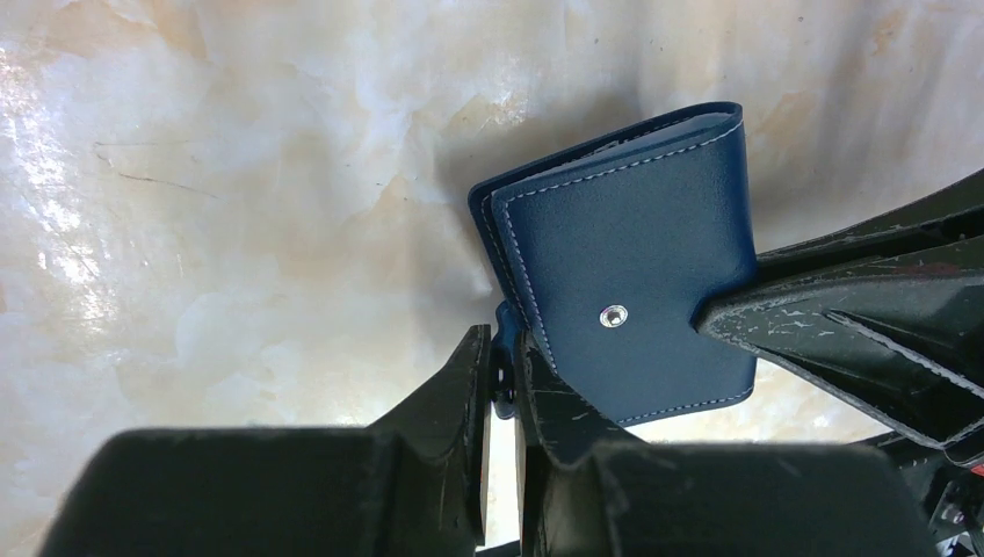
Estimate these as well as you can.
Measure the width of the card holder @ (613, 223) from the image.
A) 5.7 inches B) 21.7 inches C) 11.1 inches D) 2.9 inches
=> D
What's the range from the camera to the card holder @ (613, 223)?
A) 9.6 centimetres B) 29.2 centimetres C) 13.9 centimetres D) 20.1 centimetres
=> C
